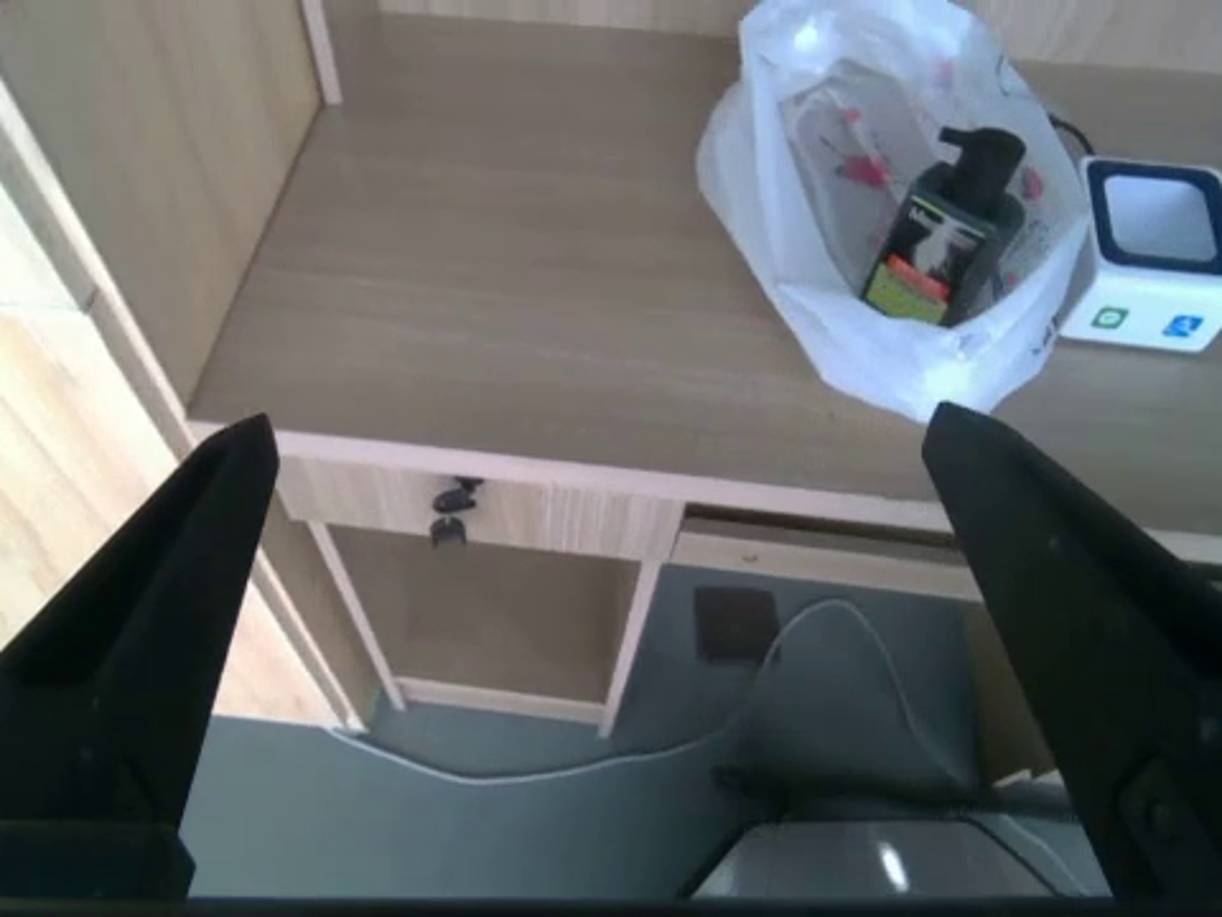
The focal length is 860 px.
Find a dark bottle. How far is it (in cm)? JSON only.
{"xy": [958, 220], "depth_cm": 46.5}
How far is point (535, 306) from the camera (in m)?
0.548
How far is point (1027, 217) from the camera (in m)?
0.468
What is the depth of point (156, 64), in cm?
42.8
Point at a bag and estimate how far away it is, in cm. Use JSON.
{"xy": [866, 72], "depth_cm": 60.8}
